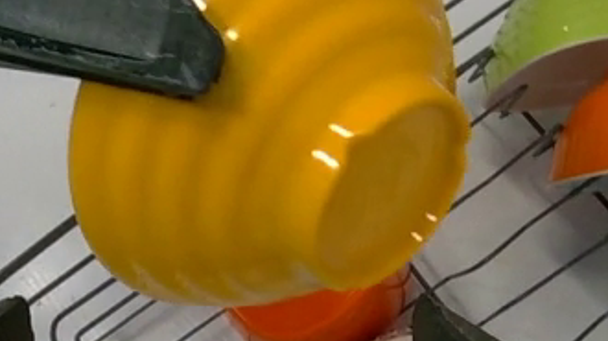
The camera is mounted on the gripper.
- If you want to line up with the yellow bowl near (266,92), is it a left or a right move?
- That's right.
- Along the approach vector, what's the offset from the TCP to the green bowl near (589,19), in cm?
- 21 cm forward.
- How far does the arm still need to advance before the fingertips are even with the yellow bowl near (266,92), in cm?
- Roughly 4 cm ahead of the tips.
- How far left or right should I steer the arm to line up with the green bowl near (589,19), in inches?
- That's 7 in to the right.
